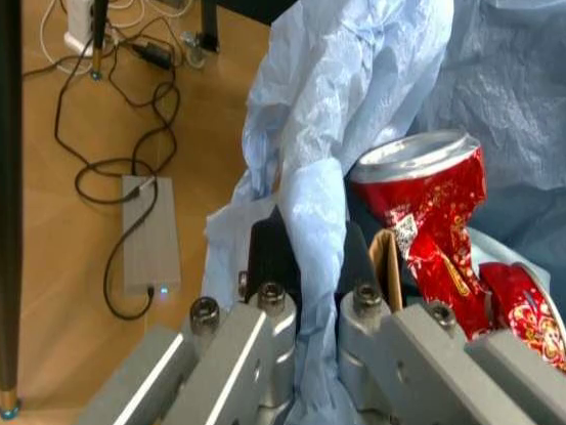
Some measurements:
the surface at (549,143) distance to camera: 6.7 in
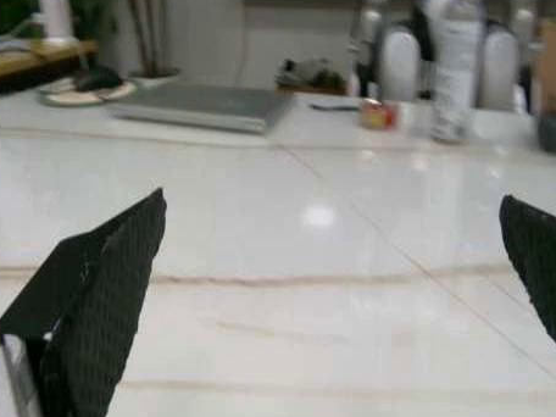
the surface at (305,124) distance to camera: 26.6 in
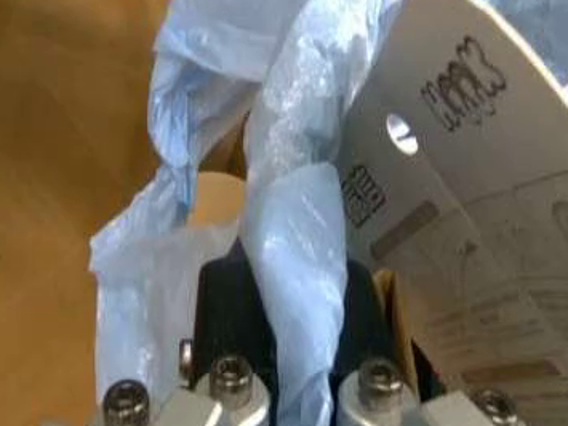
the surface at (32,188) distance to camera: 36.4 in
